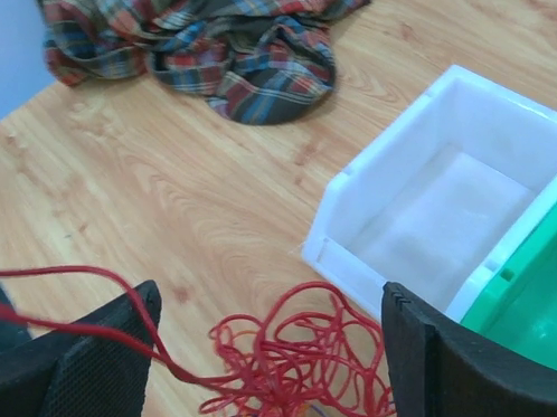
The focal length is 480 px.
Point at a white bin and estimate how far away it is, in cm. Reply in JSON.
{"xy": [435, 204], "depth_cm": 39.2}
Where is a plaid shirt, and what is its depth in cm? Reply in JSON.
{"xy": [220, 27], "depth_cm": 46.3}
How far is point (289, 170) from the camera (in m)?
0.439
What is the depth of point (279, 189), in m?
0.430
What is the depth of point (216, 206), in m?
0.435
